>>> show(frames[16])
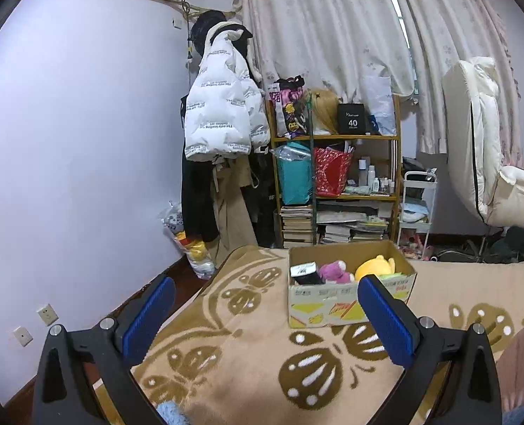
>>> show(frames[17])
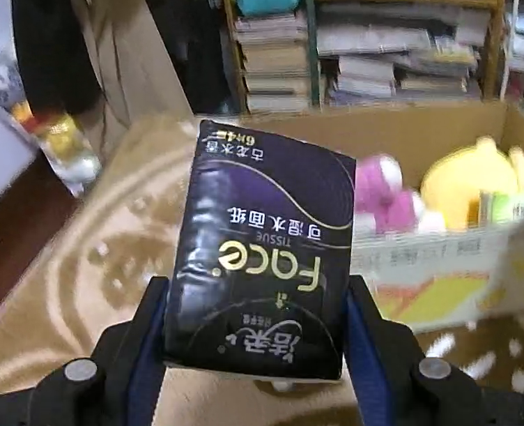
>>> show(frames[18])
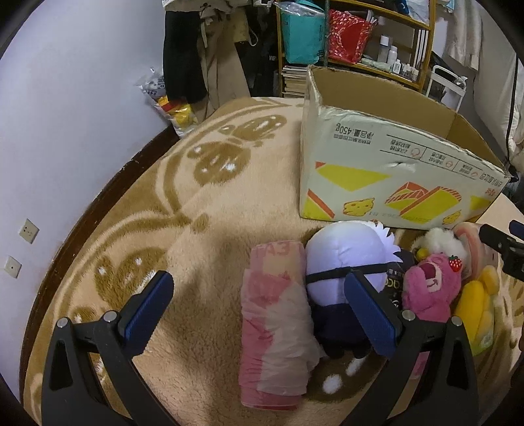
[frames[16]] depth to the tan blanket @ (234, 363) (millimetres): 313
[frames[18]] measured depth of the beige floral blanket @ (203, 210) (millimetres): 214
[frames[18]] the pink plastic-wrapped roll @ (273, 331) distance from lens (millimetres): 122
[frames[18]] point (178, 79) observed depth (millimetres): 681
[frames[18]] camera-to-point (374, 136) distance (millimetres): 105
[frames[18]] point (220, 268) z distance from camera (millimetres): 174
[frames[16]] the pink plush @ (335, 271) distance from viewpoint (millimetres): 382
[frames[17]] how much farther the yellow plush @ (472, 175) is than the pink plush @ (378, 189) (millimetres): 50
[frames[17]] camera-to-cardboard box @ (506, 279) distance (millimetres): 265
